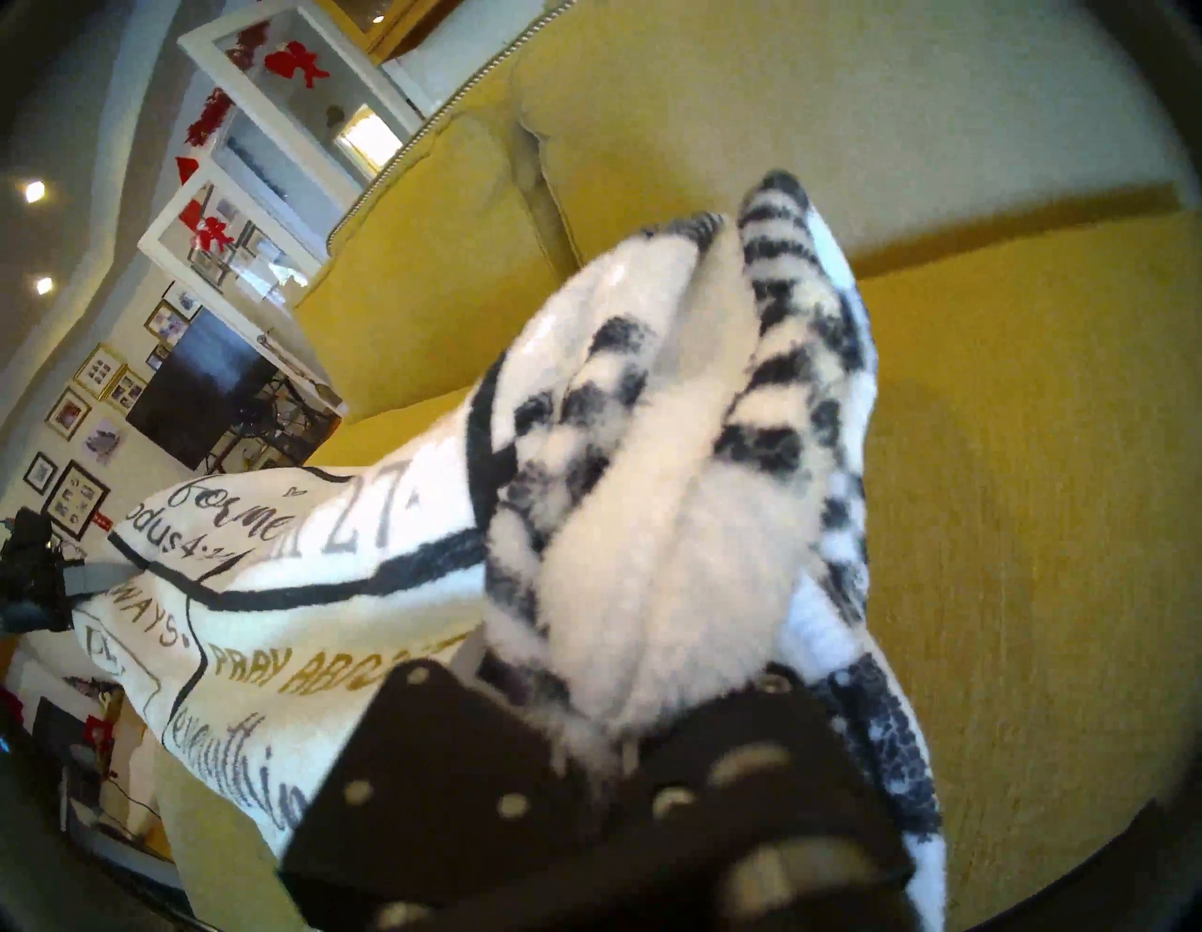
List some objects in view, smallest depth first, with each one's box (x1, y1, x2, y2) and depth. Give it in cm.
red cupid decoration: [263, 40, 330, 89]; 145.7 cm
framed picture: [214, 194, 241, 228]; 259.1 cm
red cupid decoration: [193, 216, 234, 252]; 265.7 cm
framed picture: [239, 223, 282, 263]; 279.7 cm
framed picture: [188, 249, 231, 290]; 281.3 cm
flat screen television: [127, 309, 277, 470]; 356.8 cm
framed picture: [161, 282, 203, 322]; 356.9 cm
framed picture: [145, 300, 188, 347]; 358.6 cm

